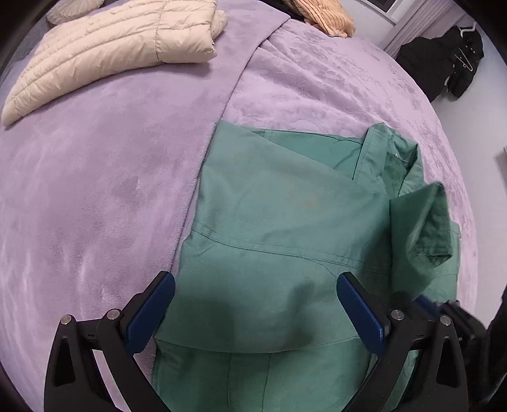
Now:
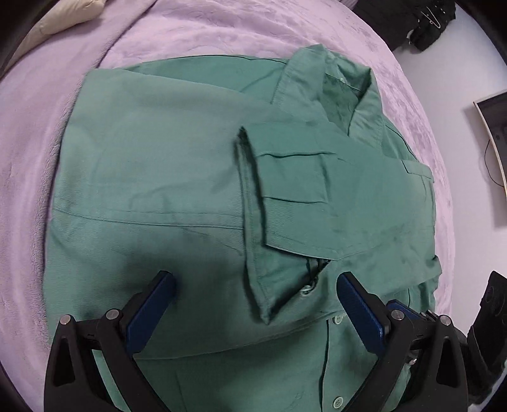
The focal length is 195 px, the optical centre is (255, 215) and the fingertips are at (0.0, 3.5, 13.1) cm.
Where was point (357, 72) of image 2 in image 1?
[408, 148]
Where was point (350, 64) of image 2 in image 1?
[403, 141]
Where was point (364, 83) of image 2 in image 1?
[411, 156]
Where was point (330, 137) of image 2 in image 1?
[387, 207]
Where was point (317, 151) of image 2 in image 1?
[379, 217]
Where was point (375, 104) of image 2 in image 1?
[419, 175]
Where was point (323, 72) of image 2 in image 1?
[385, 152]
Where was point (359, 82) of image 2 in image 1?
[408, 155]
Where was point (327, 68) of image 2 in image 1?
[387, 147]
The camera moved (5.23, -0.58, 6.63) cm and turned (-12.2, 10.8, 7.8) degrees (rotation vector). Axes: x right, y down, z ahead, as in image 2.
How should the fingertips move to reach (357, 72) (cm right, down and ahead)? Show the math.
Match in image 1: (408, 148)
Lens distortion: too large to triangulate
Depth by eye ≈ 17.9 cm
Right of the camera ≈ 13.5 cm
Down from the camera ≈ -18.9 cm
Offset = (right, down, depth) − fingertips = (13.5, -18.9, 17.9) − (0.0, 3.5, 13.1) = (13.5, -22.4, 4.8) cm
Would closing now pinch that exact spot? no
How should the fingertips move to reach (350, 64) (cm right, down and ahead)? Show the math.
Match in image 1: (403, 141)
Lens distortion: too large to triangulate
Depth by eye ≈ 17.5 cm
Right of the camera ≈ 12.5 cm
Down from the camera ≈ -19.9 cm
Offset = (right, down, depth) − fingertips = (12.5, -19.9, 17.5) − (0.0, 3.5, 13.1) = (12.5, -23.4, 4.4) cm
Would closing now pinch that exact spot? no
